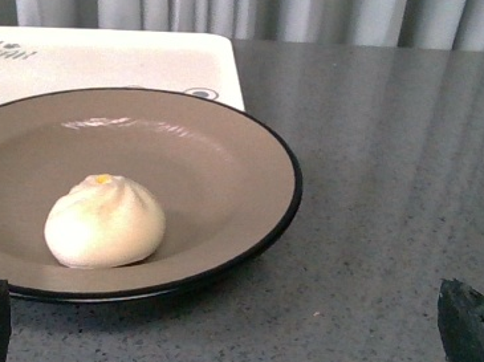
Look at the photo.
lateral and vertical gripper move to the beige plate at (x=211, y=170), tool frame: 0.7 inches to the right, then 4.0 inches down
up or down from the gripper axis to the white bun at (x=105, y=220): down
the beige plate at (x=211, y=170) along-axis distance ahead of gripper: 8.9 inches
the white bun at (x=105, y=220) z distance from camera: 9.4 inches
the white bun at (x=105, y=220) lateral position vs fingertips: 1.5 inches to the left
